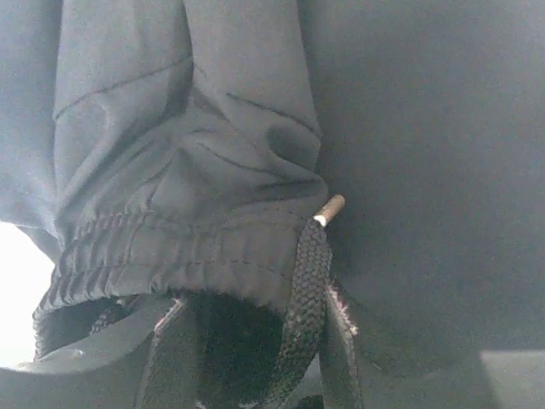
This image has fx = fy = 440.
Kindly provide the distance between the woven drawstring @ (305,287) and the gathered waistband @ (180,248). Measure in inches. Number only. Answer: 1.4
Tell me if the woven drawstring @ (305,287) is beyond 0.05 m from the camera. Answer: Yes.
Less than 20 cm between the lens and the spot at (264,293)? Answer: Yes.
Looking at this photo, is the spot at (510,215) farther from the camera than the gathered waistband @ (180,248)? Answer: Yes.
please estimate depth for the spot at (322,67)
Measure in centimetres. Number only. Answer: 15.4
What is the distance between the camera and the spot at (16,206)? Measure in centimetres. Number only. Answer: 17.4
